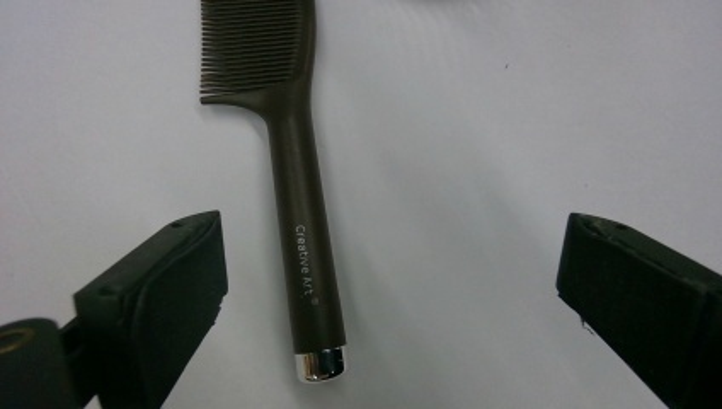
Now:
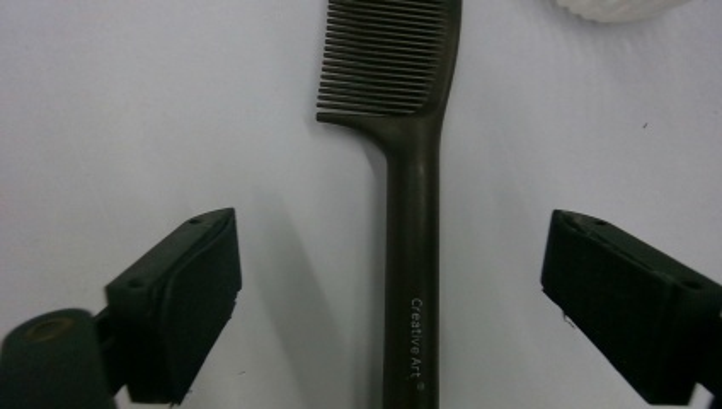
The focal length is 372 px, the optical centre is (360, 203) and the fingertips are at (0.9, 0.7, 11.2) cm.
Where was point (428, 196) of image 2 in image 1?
[301, 144]
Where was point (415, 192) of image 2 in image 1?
[290, 142]
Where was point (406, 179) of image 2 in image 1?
[282, 134]
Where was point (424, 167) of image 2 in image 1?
[295, 119]
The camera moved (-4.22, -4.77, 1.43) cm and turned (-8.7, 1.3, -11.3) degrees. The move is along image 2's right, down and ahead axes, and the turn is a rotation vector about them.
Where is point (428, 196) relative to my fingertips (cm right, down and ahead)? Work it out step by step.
Same point in image 1: (301, 144)
Lens distortion: small
With the camera's turn undone = (301, 144) rotated by (8.7, -1.3, 11.3) degrees = (309, 72)
Shift in y = 72 - 196 = -124 px
Pixels from centre = 72 - 203 = -131 px
Depth = (focal length * move down - pixels from centre * move ahead) / shift = (372 * (-4.77) - (-131) * 1.43) / (-124) = (-1774.44 - (-187.33)) / (-124) = -1587.11 / (-124) = 12.8 cm
Right of the camera = (x - centre x) * depth / focal length = (428 - 360) * 12.8 / 372 = 2.3 cm
Down from the camera = (y - centre y) * depth / focal length = (196 - 203) * 12.8 / 372 = -0.2 cm
Offset = (right, down, depth) - fingertips = (2.3, -0.2, 12.8) - (0.9, 0.7, 11.2) = (1.4, -0.9, 1.6) cm
Between the fingers? no
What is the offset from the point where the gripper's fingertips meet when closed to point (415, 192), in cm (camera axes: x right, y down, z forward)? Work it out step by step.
Same point in image 1: (290, 142)
Lens distortion: small
With the camera's turn undone = (290, 142) rotated by (8.7, -1.3, 11.3) degrees = (298, 68)
Shift in y = 68 - 192 = -124 px
Pixels from centre = 68 - 203 = -135 px
Depth = (focal length * move down - pixels from centre * move ahead) / shift = (372 * (-4.77) - (-135) * 1.43) / (-124) = (-1774.44 - (-193.05)) / (-124) = -1581.39 / (-124) = 12.8 cm
Right of the camera = (x - centre x) * depth / focal length = (415 - 360) * 12.8 / 372 = 1.9 cm
Down from the camera = (y - centre y) * depth / focal length = (192 - 203) * 12.8 / 372 = -0.4 cm
Offset = (right, down, depth) - fingertips = (1.9, -0.4, 12.8) - (0.9, 0.7, 11.2) = (1.0, -1.1, 1.6) cm
Between the fingers? no
